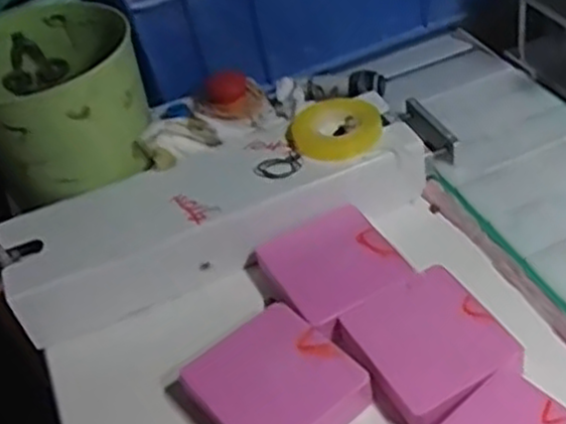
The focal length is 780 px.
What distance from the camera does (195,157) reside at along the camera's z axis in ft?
1.692

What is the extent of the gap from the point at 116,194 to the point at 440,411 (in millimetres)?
248

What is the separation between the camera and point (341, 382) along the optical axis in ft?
1.244

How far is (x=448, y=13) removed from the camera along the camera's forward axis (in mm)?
665

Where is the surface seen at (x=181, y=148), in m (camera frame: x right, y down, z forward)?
(-0.066, -0.042, 0.530)

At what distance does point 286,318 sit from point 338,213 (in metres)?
0.086

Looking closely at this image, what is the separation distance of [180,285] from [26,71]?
0.624 feet

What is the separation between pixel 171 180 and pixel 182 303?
0.254 ft

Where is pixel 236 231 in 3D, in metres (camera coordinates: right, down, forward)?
(-0.027, 0.011, 0.469)

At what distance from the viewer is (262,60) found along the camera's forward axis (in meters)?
0.640

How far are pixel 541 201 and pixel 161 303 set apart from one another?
0.242 meters

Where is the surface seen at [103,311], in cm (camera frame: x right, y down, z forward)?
(-10.3, 5.8, 46.9)

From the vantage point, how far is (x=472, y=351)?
38.0 cm

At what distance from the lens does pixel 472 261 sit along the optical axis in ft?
1.747

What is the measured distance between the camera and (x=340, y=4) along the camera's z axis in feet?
2.055

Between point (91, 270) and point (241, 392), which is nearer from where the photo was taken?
point (241, 392)

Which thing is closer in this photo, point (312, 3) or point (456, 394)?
point (456, 394)

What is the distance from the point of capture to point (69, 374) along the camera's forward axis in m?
0.480

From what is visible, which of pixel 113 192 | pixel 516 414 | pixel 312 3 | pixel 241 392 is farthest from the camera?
pixel 312 3

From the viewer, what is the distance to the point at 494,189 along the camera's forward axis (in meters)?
0.491

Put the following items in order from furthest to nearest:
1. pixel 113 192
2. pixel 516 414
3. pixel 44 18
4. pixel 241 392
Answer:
pixel 44 18
pixel 113 192
pixel 241 392
pixel 516 414

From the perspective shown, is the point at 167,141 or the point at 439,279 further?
the point at 167,141

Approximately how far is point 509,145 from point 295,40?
208mm
